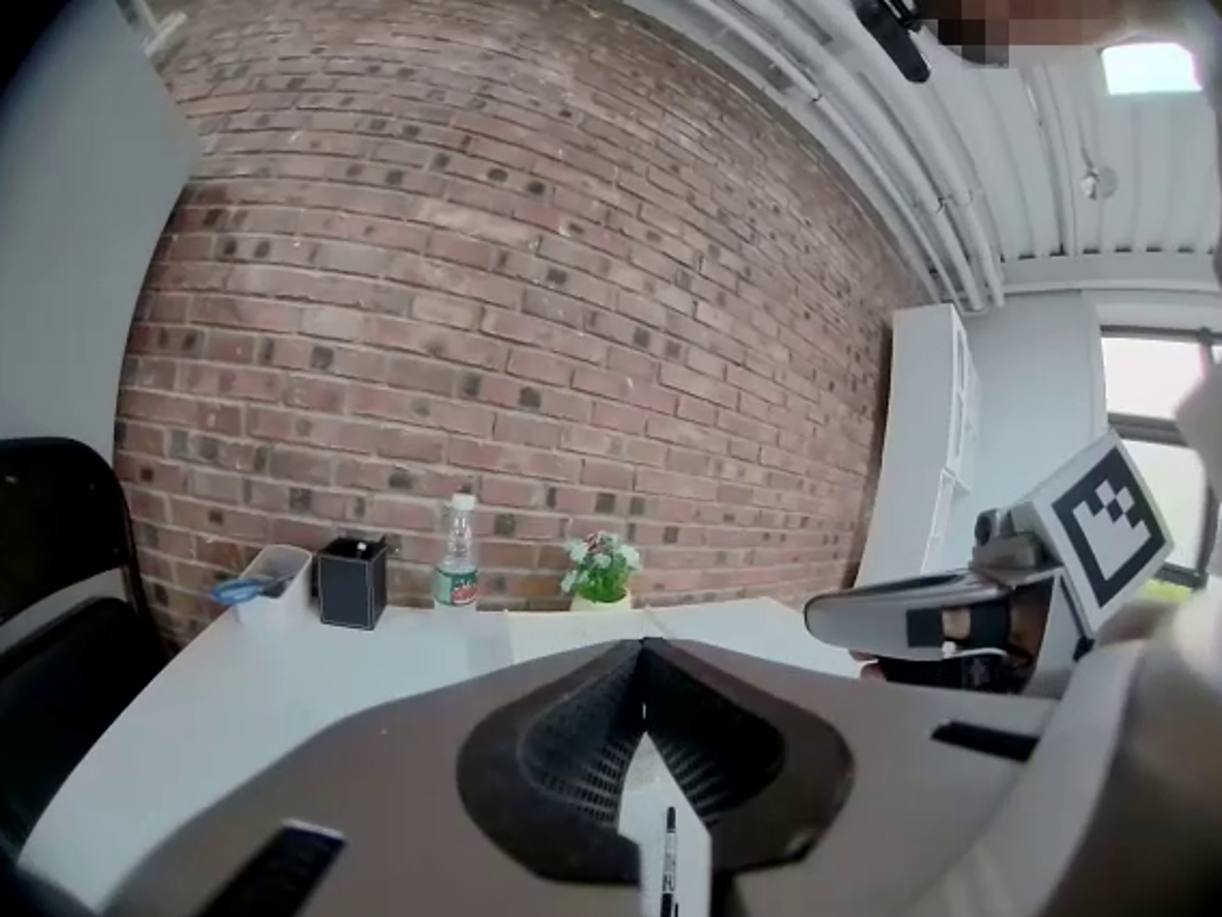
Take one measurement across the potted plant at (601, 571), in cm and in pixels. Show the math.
Actual span ~ 11.6 cm
Opposite edges: (569, 571), (635, 571)
Apparent span = 635 - 569 = 66 px
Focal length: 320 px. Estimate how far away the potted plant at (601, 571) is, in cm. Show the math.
Depth = focal length * actual span / apparent span = 320 * 11.6 / 66 = 56.2 cm
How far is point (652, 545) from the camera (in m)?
0.730
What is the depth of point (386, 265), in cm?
41.5
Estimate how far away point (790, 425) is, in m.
0.909
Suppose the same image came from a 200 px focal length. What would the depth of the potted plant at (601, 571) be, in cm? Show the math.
Depth = focal length * actual span / apparent span = 200 * 11.6 / 66 = 35.2 cm
